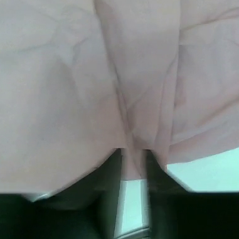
Give me the range from the camera to the trousers near 41,68.
Answer:
28.0 centimetres.
What depth would a depth sensor at the camera report for the surface at 129,91?
Answer:
28.5 centimetres.
Can you tell how far the surface at 219,90 is from the camera?
Answer:
28.5 centimetres.
I want to know how far the surface at 108,64 is from the camera.
Answer:
28.0 centimetres.
Tell me how far it is between the surface at 169,87 and the surface at 219,90.
Answer:
6.2 centimetres.
Tell me the distance from the camera to the surface at 130,128.
Answer:
29.3 centimetres.
